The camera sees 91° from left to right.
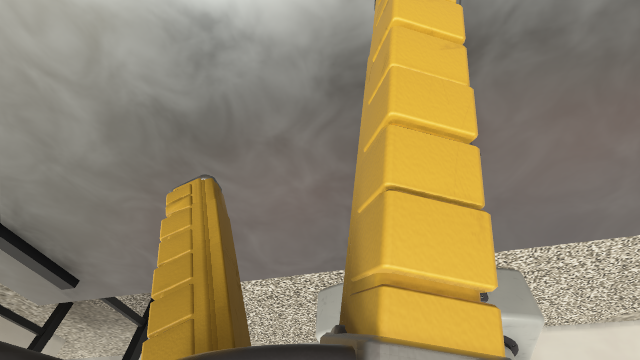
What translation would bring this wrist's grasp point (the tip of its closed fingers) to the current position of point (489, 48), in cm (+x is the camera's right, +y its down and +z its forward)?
(11.1, -8.3, 8.1)

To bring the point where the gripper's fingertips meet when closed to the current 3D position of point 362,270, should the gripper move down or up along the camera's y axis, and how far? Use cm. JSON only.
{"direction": "down", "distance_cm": 2.3}

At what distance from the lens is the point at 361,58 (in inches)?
9.06

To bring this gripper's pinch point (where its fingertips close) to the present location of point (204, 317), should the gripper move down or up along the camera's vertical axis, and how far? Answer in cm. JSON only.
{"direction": "down", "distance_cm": 4.8}

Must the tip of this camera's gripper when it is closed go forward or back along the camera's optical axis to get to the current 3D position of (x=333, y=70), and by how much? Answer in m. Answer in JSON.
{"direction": "forward", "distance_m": 0.096}

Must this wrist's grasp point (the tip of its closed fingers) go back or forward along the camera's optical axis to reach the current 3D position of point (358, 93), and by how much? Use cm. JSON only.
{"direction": "forward", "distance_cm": 10.7}

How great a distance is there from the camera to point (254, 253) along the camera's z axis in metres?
0.394

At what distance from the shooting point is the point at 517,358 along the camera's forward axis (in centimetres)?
47.0

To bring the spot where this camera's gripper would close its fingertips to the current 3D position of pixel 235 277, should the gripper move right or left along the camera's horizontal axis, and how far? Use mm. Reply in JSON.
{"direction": "left", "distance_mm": 38}

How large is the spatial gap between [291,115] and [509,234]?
0.899ft

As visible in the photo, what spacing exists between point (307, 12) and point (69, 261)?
453 millimetres

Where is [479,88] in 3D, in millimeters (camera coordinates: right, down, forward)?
(122, -70, 241)

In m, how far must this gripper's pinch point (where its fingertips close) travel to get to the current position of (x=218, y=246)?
0.063

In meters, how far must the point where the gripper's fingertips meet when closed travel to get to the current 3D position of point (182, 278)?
0.078

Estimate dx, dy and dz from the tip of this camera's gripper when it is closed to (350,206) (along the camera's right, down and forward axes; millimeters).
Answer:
(24, 37, 191)

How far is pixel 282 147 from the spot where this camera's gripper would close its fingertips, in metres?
0.152

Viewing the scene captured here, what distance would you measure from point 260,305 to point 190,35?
2.269 metres

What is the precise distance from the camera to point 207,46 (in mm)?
230

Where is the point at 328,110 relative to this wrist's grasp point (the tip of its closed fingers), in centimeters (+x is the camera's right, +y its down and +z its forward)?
(-0.2, -4.8, 11.8)

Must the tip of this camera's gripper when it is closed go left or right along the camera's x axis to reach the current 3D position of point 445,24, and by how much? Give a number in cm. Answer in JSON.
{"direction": "right", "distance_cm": 1.9}
